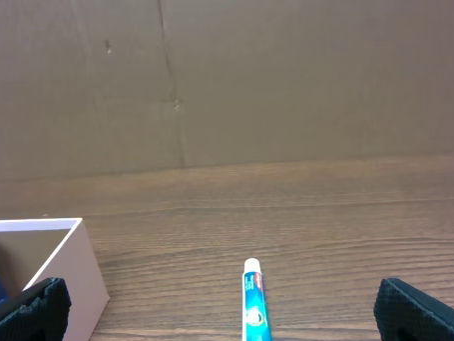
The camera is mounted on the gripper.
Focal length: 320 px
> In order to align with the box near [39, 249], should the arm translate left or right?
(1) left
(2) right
(1)
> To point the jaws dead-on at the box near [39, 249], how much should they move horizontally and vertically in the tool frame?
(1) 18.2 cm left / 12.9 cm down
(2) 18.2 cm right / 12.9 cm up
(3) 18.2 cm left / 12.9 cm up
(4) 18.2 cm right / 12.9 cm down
(1)
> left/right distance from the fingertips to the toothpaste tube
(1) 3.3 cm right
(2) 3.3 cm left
(1)
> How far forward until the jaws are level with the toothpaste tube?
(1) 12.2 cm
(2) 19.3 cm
(1)
